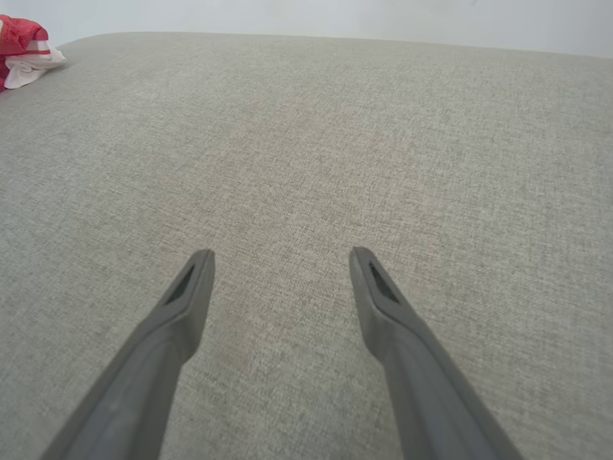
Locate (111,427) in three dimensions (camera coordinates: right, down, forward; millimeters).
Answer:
(-33, 34, 56)

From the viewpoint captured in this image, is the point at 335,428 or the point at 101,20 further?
the point at 101,20

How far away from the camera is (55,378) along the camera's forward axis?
0.119m

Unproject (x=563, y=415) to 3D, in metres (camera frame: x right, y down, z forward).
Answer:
(0.072, 0.052, 0.095)

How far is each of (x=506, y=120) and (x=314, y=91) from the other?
11.5cm

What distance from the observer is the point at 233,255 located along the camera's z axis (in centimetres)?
14.0

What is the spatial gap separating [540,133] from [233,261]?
0.166 metres

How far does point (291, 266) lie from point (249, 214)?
0.116ft

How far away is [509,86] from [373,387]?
0.203 metres

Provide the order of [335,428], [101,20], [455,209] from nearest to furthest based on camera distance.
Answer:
[335,428], [455,209], [101,20]

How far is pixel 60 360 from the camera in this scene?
0.122m

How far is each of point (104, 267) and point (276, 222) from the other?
0.258 feet

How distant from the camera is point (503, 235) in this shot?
134 mm

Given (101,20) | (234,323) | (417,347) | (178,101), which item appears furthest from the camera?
(101,20)

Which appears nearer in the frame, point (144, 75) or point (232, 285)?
point (232, 285)

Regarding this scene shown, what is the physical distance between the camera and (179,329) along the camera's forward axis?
8.1cm

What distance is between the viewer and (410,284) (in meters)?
0.124

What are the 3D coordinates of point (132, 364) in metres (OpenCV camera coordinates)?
(-0.035, 0.028, 0.067)

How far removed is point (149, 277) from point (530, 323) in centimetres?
14.1

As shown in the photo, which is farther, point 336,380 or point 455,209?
point 455,209

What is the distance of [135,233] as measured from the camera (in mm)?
153

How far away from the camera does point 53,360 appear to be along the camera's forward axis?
122 mm

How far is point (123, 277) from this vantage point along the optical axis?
14.0 cm
